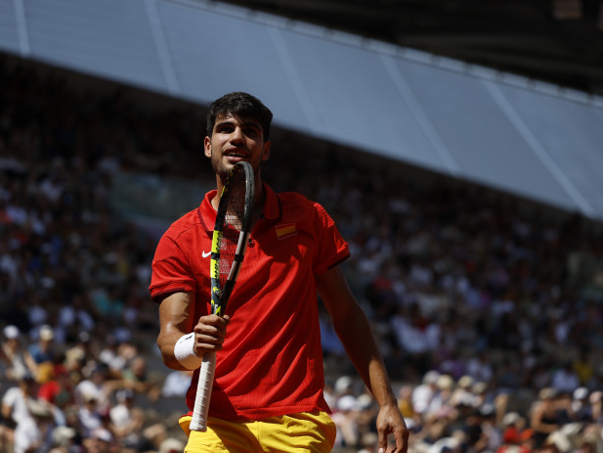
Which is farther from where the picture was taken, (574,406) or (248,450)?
(574,406)

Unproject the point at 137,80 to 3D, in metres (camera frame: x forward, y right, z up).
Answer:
(20.45, -3.49, 3.10)

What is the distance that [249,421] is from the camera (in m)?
3.03

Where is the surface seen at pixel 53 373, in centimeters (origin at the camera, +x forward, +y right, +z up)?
(1031, -266, -157)

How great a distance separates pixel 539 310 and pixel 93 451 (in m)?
13.0

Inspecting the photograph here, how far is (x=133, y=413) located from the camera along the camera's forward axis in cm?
1056

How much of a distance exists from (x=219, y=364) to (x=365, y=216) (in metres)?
17.9

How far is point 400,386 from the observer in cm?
1594

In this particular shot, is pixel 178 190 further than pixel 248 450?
Yes

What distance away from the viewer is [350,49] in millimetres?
23913

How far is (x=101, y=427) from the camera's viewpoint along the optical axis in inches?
379

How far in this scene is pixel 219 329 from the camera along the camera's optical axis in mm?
2731

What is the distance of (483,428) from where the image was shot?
12.5 metres

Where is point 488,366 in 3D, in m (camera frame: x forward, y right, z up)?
(17.30, 3.37, -2.52)

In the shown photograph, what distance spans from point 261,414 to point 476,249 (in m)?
18.9

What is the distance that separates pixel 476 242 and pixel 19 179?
35.7 ft

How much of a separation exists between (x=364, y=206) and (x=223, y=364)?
18652mm

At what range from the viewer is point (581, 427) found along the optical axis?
43.2 feet

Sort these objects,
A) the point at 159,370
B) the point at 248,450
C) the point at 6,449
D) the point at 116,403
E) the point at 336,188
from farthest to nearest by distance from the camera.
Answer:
the point at 336,188
the point at 159,370
the point at 116,403
the point at 6,449
the point at 248,450

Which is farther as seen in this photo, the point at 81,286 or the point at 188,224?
the point at 81,286

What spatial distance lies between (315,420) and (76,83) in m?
18.9

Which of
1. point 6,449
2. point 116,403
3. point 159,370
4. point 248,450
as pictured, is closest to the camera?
point 248,450

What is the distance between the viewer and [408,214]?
876 inches
